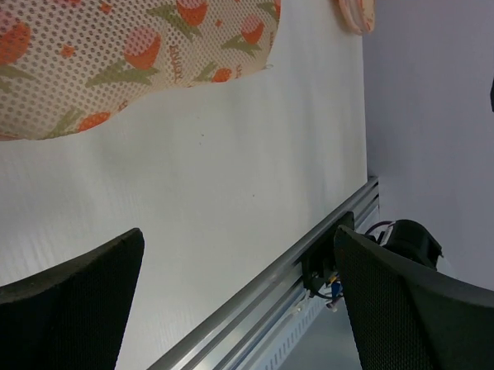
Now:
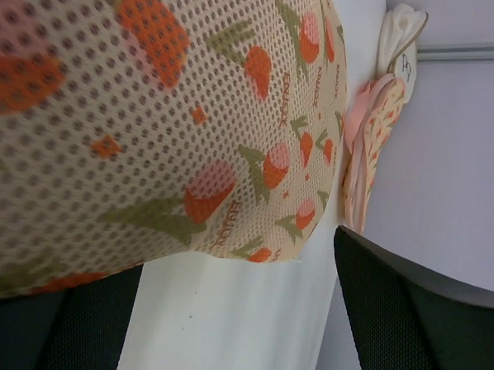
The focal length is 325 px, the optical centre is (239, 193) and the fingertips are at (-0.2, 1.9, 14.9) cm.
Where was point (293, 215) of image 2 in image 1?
[239, 35]
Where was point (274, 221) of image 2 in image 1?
[220, 46]
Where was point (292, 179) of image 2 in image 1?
[217, 9]
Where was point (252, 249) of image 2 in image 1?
[210, 72]
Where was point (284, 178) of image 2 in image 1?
[208, 12]
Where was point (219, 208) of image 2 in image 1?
[159, 55]
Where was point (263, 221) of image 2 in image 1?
[208, 50]
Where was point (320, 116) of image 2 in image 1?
out of view
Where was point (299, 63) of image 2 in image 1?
out of view
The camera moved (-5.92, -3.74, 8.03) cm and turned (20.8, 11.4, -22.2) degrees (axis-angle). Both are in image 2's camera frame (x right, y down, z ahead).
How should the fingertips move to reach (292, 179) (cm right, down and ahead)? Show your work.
In image 1: (217, 9)
Lens distortion: small
Corrected for the turn = (217, 9) rotated by (-20.8, -11.4, 22.2) degrees = (201, 132)
Parallax in x = 201 - 292 = -91 px
Pixels from centre = 201 - 239 = -38 px
Depth = (focal length * move right - pixels from centre * move ahead) / parallax = (325 * (-5.92) - (-38) * 8.03) / (-91) = (-1924 - (-305.14)) / (-91) = -1618.86 / (-91) = 17.8 cm
Right of the camera = (x - centre x) * depth / focal length = (292 - 239) * 17.8 / 325 = 2.9 cm
Down from the camera = (y - centre y) * depth / focal length = (179 - 193) * 17.8 / 325 = -0.8 cm
Offset = (right, down, depth) - fingertips = (2.9, -0.8, 17.8) - (-0.2, 1.9, 14.9) = (3.1, -2.7, 2.9) cm
Is that point where the fingertips would close? no
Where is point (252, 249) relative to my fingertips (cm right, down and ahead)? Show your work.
In image 1: (210, 72)
Lens distortion: small
Corrected for the turn = (210, 72) rotated by (-20.8, -11.4, 22.2) degrees = (173, 177)
Parallax in x = 173 - 252 = -79 px
Pixels from centre = 173 - 239 = -66 px
Depth = (focal length * move right - pixels from centre * move ahead) / parallax = (325 * (-5.92) - (-66) * 8.03) / (-79) = (-1924 - (-529.98)) / (-79) = -1394.02 / (-79) = 17.6 cm
Right of the camera = (x - centre x) * depth / focal length = (252 - 239) * 17.6 / 325 = 0.7 cm
Down from the camera = (y - centre y) * depth / focal length = (249 - 193) * 17.6 / 325 = 3.0 cm
Offset = (right, down, depth) - fingertips = (0.7, 3.0, 17.6) - (-0.2, 1.9, 14.9) = (0.9, 1.1, 2.7) cm
Is that point where the fingertips would close? no
